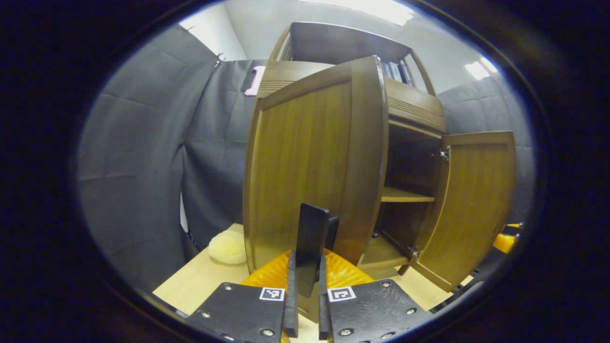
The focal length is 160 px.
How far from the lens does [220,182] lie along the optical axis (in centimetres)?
84.0

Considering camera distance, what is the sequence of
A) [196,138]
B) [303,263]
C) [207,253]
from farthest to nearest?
[196,138]
[207,253]
[303,263]

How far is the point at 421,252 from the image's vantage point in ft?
1.167

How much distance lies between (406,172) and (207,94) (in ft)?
4.134

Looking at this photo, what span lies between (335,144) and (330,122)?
3.2 centimetres

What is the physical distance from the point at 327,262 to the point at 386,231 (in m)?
0.740

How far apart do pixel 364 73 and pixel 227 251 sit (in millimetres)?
726

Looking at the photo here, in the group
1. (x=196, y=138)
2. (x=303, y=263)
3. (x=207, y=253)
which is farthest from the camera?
(x=196, y=138)

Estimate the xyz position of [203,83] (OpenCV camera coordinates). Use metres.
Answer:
(-0.679, -0.675, 0.705)

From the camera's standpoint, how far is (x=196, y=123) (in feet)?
2.498

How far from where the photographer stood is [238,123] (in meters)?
0.854

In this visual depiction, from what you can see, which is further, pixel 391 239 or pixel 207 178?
pixel 207 178

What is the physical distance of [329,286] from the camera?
0.226ft

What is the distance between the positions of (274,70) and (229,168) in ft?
2.333

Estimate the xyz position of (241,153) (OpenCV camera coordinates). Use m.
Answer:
(-0.376, -0.123, 0.857)

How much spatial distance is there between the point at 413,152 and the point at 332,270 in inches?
26.22

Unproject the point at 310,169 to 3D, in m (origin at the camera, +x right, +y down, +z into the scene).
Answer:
(0.006, -0.002, 0.187)

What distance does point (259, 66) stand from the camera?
0.879m

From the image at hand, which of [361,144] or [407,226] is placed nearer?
[361,144]

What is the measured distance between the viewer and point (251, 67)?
2.885 ft

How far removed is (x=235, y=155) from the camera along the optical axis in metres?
0.851

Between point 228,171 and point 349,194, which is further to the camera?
point 228,171

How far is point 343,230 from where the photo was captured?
0.146 meters
